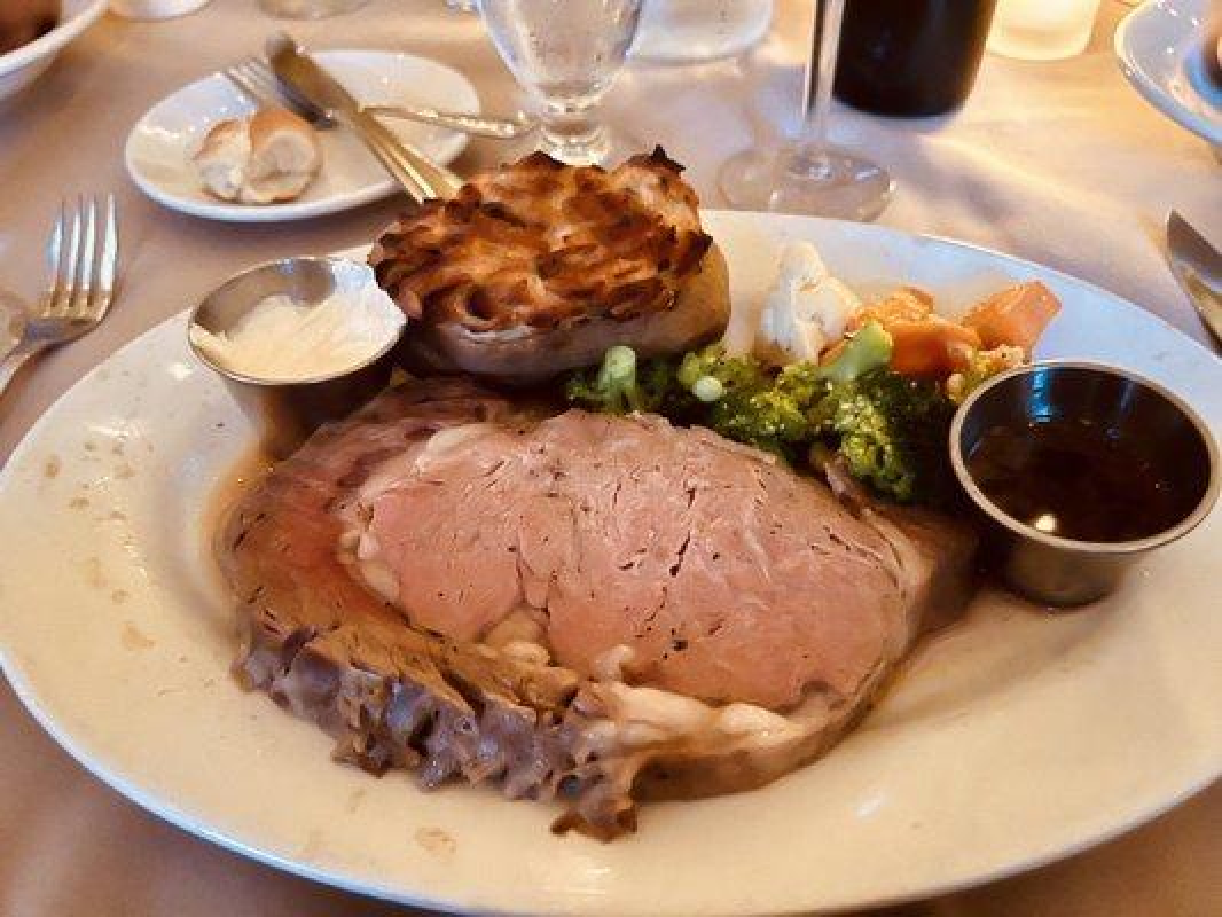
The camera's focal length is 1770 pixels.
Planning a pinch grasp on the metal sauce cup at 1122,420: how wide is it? The metal sauce cup at 1122,420 is approximately 6.5 cm in width.
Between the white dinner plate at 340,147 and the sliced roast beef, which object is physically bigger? The larger object between the sliced roast beef and the white dinner plate at 340,147 turns out to be the sliced roast beef.
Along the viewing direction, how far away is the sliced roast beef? The sliced roast beef is at a depth of 47.2 cm.
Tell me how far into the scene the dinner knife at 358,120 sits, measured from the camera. The camera sees the dinner knife at 358,120 at a depth of 64.5 cm.
